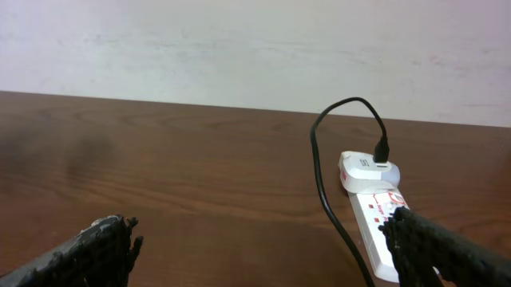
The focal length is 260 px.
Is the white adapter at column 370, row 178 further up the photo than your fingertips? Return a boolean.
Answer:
True
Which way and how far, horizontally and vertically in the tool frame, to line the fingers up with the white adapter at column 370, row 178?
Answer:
Right 0.142 metres, down 0.101 metres
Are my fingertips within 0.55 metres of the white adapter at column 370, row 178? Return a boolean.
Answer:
True
